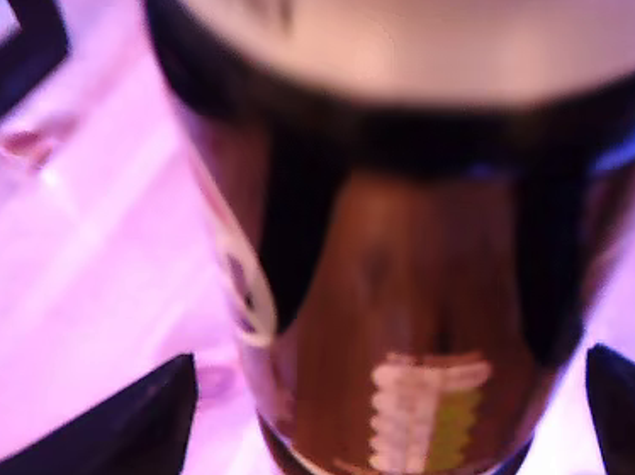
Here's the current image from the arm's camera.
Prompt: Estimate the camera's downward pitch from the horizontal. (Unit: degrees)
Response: 56 deg

